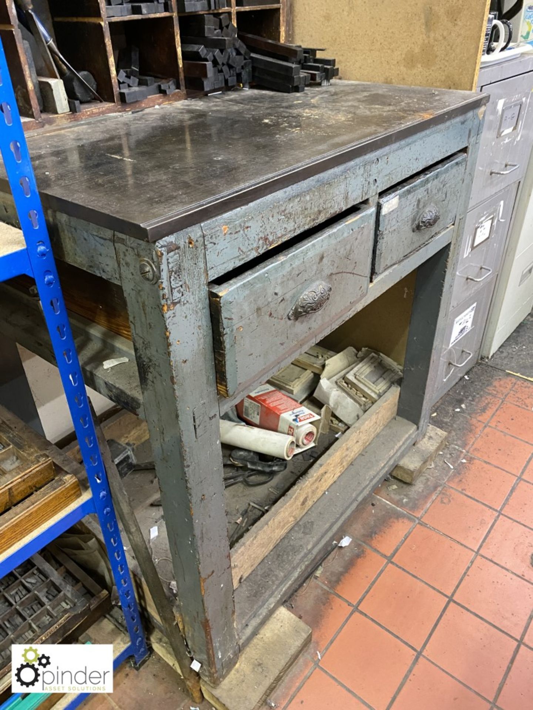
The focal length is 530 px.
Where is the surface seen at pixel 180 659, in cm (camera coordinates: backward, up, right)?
(-120, -70, -20)

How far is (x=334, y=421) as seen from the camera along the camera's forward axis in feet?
6.00

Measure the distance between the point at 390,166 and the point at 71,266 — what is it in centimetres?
68

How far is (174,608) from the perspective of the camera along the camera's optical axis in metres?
1.23

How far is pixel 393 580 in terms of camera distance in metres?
1.54

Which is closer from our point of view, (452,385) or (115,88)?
(115,88)

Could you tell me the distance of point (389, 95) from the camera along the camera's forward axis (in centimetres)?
138

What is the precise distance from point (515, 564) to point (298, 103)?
4.75 ft

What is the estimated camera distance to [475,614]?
4.75 feet

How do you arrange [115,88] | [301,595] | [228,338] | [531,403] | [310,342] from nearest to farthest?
[228,338]
[310,342]
[115,88]
[301,595]
[531,403]

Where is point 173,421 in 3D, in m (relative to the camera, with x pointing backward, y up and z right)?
(-0.83, -0.11, -0.15)

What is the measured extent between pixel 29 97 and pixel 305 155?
629 mm

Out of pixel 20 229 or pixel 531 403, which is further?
pixel 531 403

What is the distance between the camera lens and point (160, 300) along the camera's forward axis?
715mm

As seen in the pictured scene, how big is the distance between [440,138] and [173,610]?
4.04ft

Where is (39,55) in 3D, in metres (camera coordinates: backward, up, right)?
(-1.22, 0.70, -0.53)

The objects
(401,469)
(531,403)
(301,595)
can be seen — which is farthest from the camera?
(531,403)

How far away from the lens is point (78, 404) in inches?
36.1

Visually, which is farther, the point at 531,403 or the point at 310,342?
the point at 531,403

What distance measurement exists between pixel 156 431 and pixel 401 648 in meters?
0.97

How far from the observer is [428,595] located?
1.50 metres

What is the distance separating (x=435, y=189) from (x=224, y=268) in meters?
0.71

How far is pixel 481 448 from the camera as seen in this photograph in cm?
199
